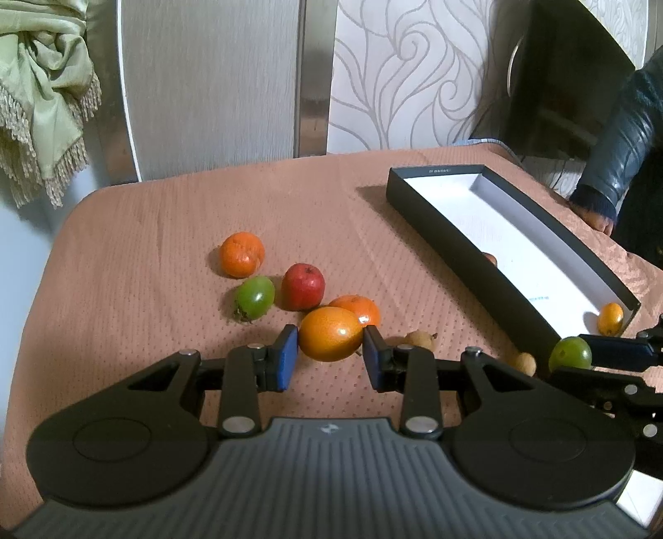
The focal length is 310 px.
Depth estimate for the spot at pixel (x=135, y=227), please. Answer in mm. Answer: about 303 mm
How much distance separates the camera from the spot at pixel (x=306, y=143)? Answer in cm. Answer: about 51.3 cm
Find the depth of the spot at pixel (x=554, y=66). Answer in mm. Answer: about 498 mm
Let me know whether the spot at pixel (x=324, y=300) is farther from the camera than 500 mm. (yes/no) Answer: no
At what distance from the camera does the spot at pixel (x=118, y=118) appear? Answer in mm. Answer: about 355 mm
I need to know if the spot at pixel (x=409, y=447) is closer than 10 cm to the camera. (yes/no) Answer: yes
